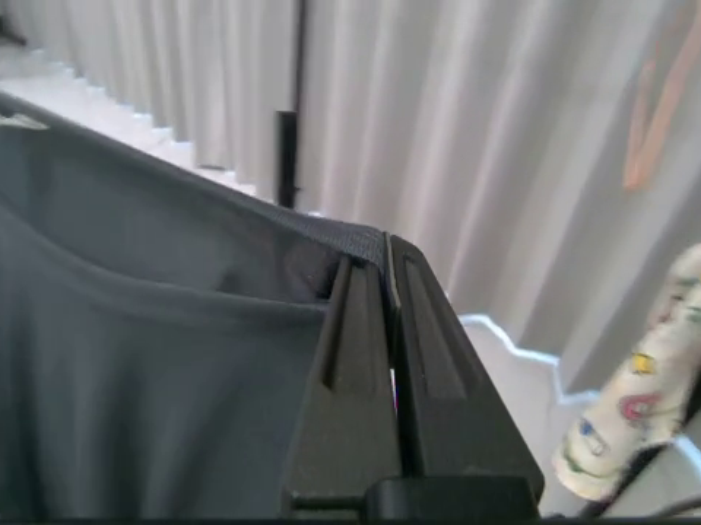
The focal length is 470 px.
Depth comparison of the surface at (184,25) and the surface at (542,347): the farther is the surface at (184,25).
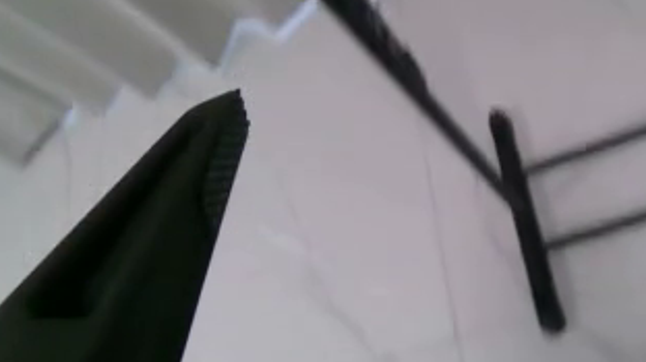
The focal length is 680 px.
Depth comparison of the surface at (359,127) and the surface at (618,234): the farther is the surface at (359,127).
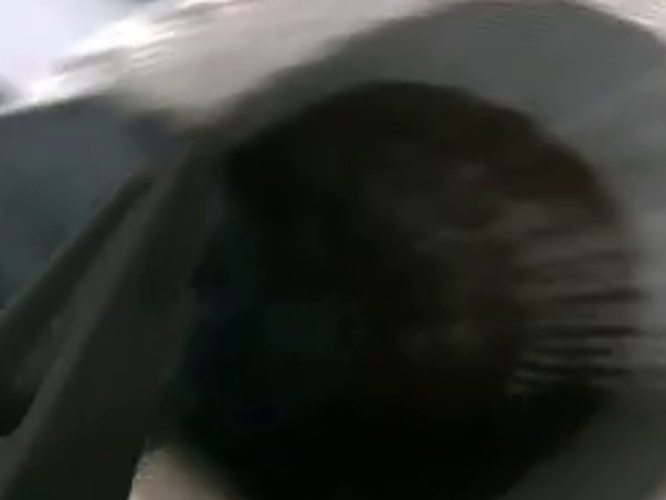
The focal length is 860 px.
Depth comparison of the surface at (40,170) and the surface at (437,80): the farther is the surface at (437,80).
